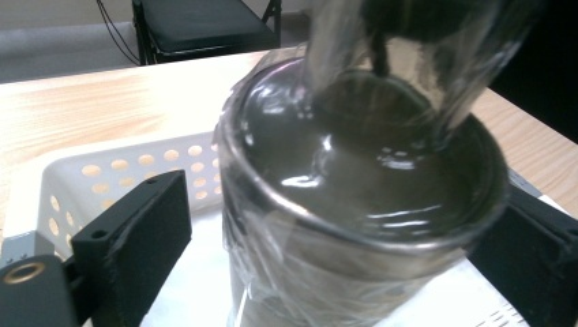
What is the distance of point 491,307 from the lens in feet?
0.67

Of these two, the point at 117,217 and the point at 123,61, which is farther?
the point at 123,61

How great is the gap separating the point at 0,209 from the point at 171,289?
136mm

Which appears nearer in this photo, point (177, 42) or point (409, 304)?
point (409, 304)

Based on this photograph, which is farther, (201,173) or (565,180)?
(565,180)

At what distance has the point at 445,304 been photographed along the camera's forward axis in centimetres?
20.1

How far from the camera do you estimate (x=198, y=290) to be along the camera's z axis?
7.26 inches

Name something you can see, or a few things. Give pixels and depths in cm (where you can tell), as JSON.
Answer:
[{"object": "foil-wrapped jar", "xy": [361, 205]}, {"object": "basket", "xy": [81, 177], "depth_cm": 16.0}]

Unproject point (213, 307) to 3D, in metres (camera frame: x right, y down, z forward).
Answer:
(-0.046, 0.088, 0.180)

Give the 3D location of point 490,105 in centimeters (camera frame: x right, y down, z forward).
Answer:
(27.1, -7.9, 39.6)

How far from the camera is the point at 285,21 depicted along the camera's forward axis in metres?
1.72

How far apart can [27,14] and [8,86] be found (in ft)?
3.65

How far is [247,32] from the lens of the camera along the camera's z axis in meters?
0.91

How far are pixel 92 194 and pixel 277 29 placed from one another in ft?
3.27

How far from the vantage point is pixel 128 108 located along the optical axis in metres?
0.29

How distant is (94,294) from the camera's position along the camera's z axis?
0.06 m

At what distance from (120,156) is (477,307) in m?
0.25

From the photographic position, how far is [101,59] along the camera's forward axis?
4.133 ft
